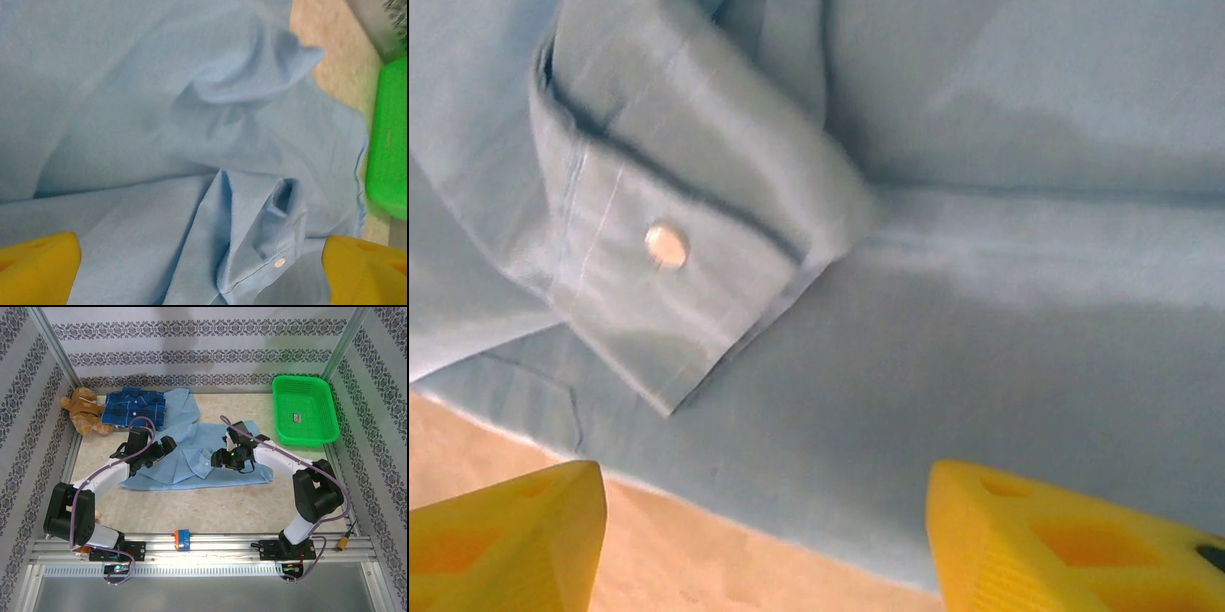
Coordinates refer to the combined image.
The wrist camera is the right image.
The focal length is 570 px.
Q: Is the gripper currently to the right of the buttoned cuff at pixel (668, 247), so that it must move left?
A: yes
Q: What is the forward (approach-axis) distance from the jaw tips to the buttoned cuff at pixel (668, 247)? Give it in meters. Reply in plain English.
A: The remaining forward travel before the fingers are even with the buttoned cuff at pixel (668, 247) is 0.056 m.
